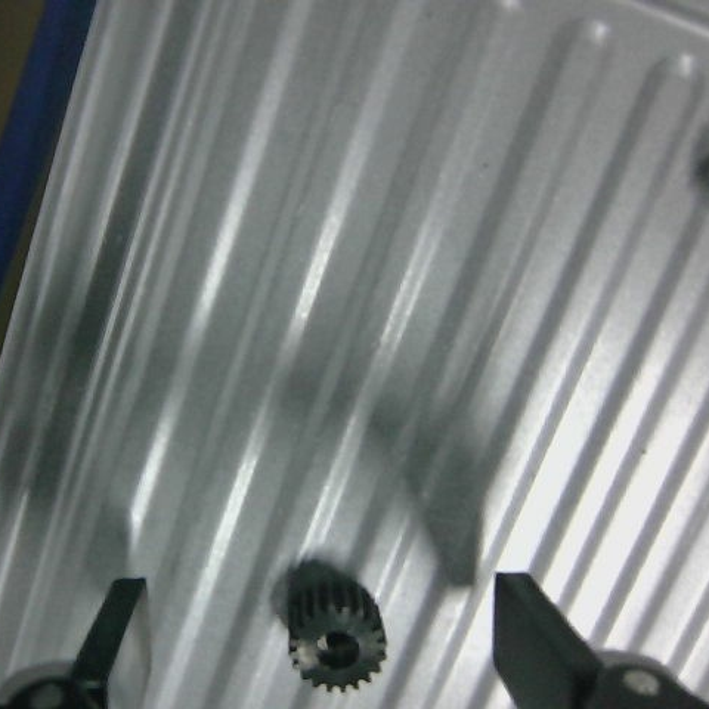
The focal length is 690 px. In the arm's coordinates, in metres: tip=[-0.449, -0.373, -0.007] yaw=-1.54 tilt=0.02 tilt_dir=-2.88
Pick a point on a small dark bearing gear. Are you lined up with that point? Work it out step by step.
Small dark bearing gear: at (337, 628)
Spot straight below the gripper: (317, 601)
Error right in the picture ≈ 0.003 m
Error up in the picture ≈ 0.000 m
Picture right, in the arm's axes = (cos(yaw), sin(yaw)) = (cos(-1.54), sin(-1.54)) = (0.031, -1.000)
Picture up, in the arm's axes = (-sin(yaw), cos(yaw)) = (1.000, 0.031)
Move = error right * picture right + error up * picture up = 0.003 * (0.031, -1.000) + 0.000 * (1.000, 0.031) = (0.000, -0.003) m
New position = tip + move = (-0.449, -0.373) + (0.000, -0.003) = (-0.449, -0.376) m
Length of the move = sqrt(0.000^2 + (-0.003)^2) = 0.003 m
Lined up (within 0.02 m)? 0.003 < 0.02, so yes
